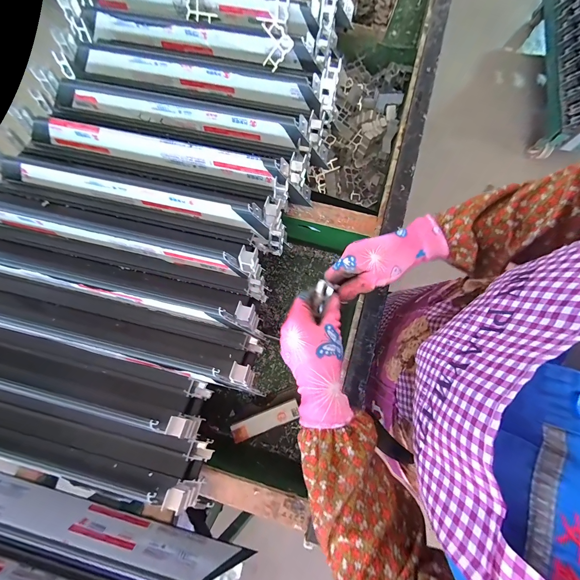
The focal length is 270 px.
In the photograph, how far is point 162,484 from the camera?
1.221 feet

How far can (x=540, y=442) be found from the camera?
0.515 ft

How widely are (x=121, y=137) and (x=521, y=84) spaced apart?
2059 mm

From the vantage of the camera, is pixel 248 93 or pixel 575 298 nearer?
pixel 575 298

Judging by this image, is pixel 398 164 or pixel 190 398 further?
pixel 398 164

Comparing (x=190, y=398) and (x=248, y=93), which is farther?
(x=248, y=93)

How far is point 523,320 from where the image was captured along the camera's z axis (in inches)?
7.39

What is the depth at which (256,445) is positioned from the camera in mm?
561

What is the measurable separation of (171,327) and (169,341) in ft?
0.078

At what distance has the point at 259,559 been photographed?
53.37 inches

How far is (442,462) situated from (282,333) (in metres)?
0.194

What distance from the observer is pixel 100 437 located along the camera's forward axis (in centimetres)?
39.4

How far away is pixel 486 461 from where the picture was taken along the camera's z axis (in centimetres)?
14.6

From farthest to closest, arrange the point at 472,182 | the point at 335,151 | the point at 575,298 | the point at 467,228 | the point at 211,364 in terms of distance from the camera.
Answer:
the point at 472,182, the point at 335,151, the point at 211,364, the point at 467,228, the point at 575,298

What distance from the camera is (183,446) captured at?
1.304 feet

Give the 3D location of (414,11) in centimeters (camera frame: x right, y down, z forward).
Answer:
(35.9, -80.3, 78.6)

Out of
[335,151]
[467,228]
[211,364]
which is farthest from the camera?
[335,151]

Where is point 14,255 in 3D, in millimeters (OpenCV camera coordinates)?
(-450, -56, 445)

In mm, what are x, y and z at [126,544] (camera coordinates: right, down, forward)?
(-243, 378, 405)

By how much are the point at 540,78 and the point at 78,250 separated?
2307 mm

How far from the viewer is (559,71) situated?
1.312 m

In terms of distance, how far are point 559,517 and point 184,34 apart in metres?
0.765

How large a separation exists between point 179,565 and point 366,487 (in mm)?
344
